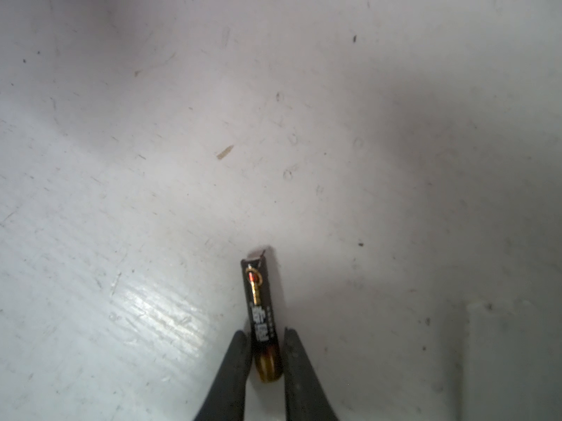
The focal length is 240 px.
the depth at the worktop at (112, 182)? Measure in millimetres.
About 95 millimetres from the camera.
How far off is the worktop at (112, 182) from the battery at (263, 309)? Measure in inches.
I get 3.1 inches.
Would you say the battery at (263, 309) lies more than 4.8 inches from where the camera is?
No
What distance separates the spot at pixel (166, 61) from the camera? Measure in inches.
Roughly 3.9 inches from the viewpoint.
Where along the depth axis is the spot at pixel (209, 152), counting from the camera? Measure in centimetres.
Depth: 9.8 centimetres.
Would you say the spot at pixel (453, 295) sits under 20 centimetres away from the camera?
Yes
